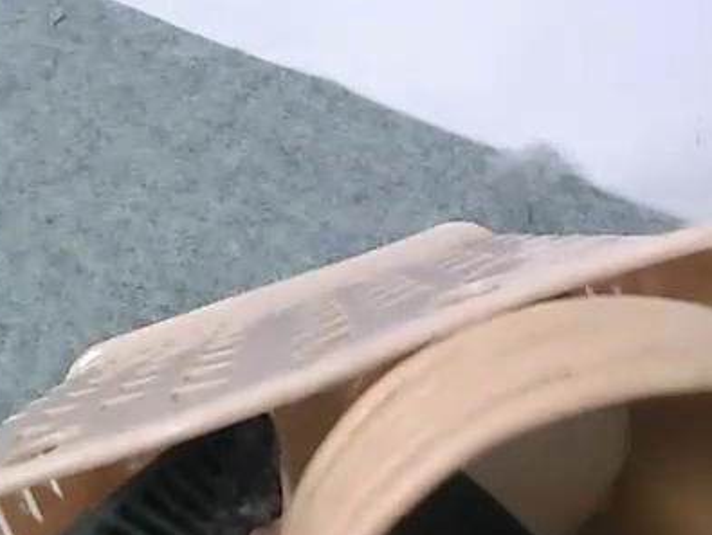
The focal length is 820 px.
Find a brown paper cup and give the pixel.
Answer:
[635,395]

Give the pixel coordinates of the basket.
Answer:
(220, 357)

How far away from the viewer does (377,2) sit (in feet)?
1.05

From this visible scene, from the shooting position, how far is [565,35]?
0.30 meters

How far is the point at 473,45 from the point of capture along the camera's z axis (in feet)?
1.03

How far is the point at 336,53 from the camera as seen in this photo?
1.067ft

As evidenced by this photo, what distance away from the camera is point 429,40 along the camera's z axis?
1.038 ft

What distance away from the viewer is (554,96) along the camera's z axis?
308 millimetres

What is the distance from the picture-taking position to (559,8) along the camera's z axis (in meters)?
0.30
